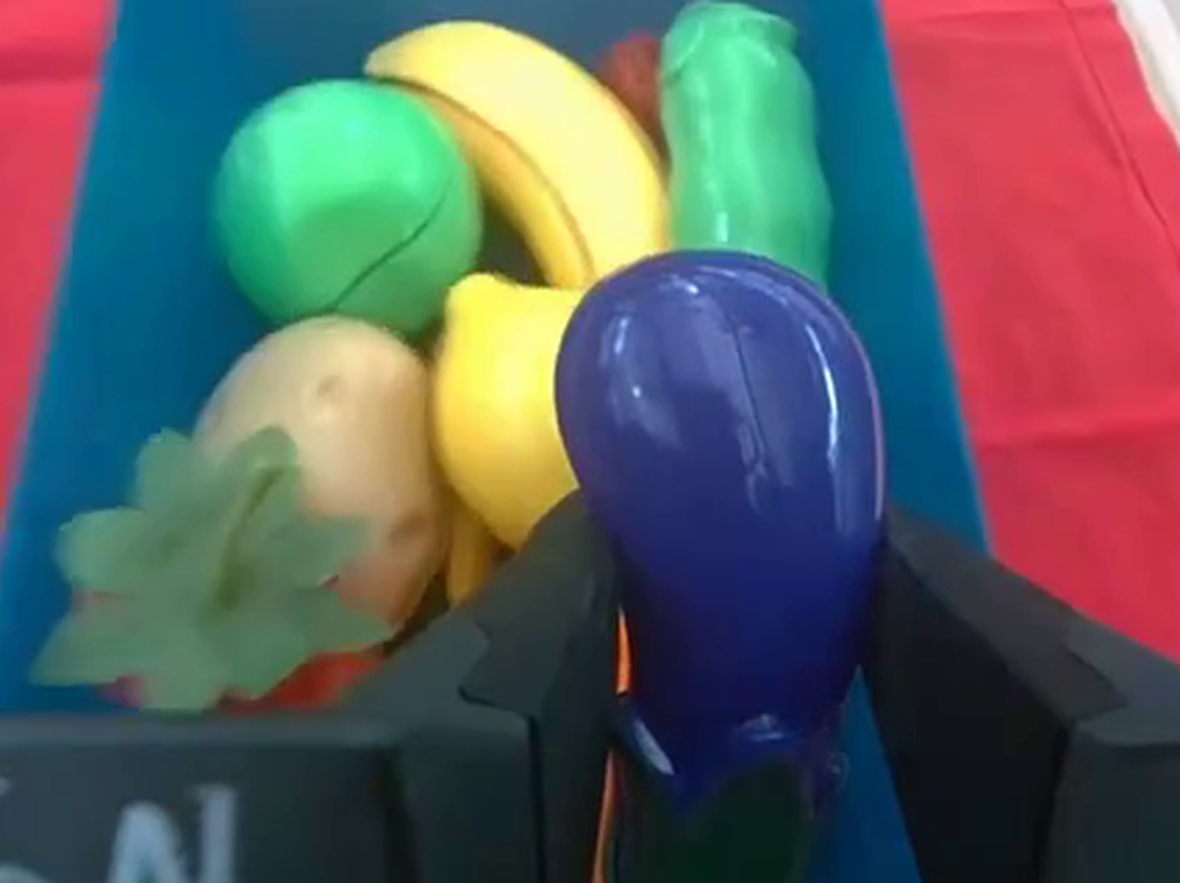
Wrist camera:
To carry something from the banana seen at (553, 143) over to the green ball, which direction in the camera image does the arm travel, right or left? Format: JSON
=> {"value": "left"}
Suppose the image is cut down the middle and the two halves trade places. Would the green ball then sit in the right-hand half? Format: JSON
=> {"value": "yes"}
